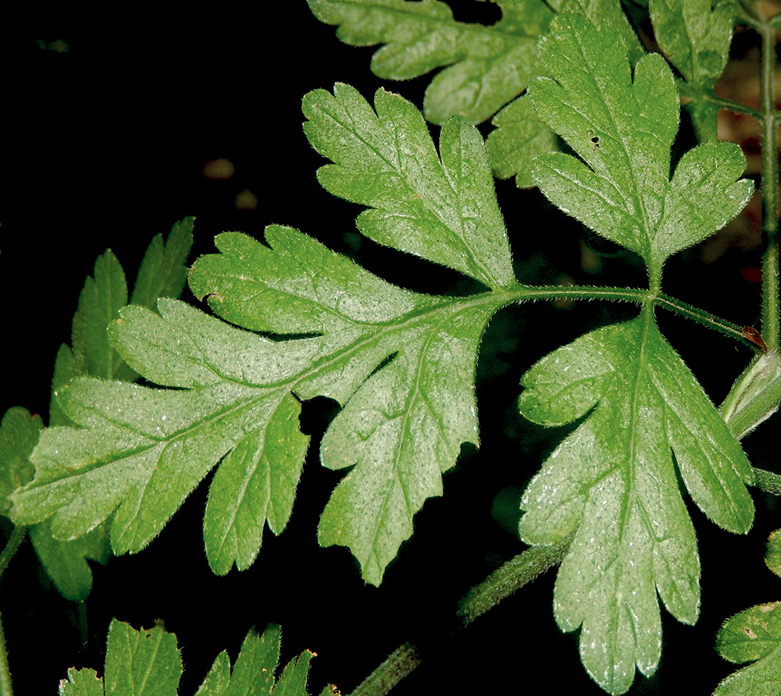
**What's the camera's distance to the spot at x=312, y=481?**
around 15.0 cm

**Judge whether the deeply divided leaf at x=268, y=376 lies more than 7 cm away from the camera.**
yes

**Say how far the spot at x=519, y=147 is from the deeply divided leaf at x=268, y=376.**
around 5.1 cm

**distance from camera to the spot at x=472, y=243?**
around 11.4 cm

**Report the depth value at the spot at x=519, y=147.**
around 13.1 cm

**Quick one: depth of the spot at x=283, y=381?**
around 10.7 cm

